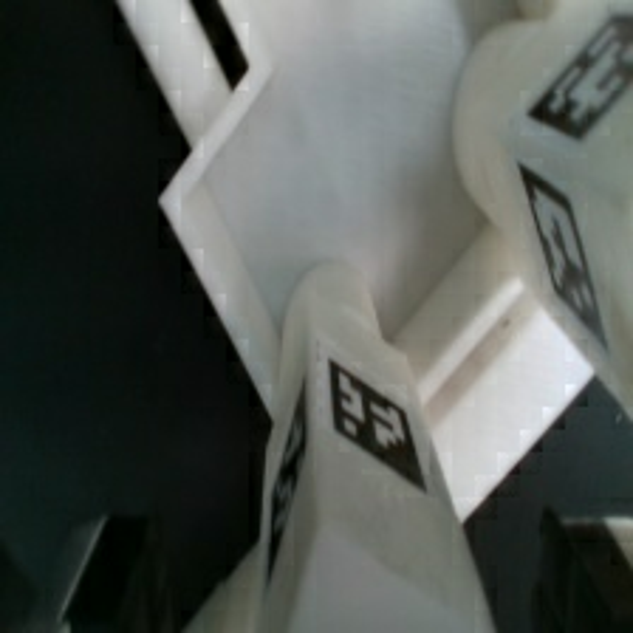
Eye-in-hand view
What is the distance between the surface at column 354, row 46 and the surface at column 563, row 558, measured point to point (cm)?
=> roughly 9.6 centimetres
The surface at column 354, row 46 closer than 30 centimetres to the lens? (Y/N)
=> Y
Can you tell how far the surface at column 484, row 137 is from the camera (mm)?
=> roughly 112 millimetres
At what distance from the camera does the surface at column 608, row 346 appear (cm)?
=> roughly 8.1 centimetres
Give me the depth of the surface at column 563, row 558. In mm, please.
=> roughly 75 millimetres
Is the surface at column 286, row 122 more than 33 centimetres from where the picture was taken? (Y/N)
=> N
